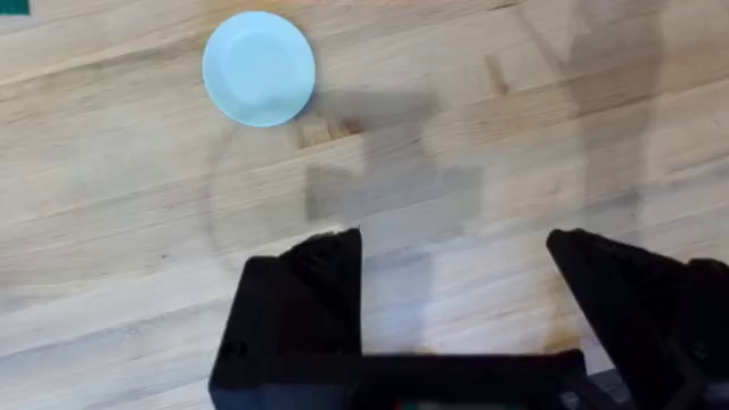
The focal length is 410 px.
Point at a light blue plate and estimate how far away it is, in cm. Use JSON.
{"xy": [259, 67], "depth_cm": 43.1}
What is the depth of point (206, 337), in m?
0.476
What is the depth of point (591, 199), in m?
0.481
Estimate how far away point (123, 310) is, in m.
0.465
